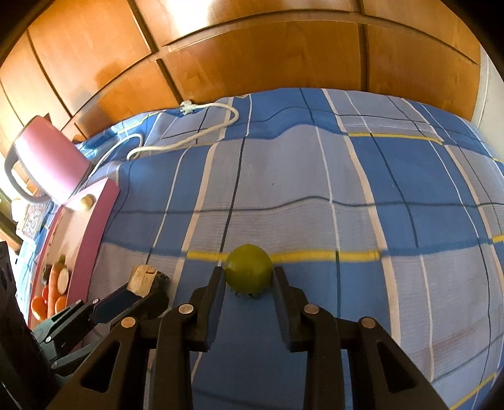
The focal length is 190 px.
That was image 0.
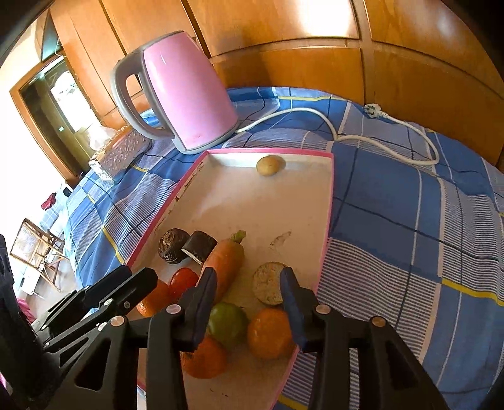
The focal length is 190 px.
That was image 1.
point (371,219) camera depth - 17.9 centimetres
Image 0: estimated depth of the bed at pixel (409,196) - 13.6 centimetres
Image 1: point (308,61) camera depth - 28.5 centimetres
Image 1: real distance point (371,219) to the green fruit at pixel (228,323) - 17.5 centimetres
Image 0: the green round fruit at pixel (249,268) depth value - 11.6 centimetres
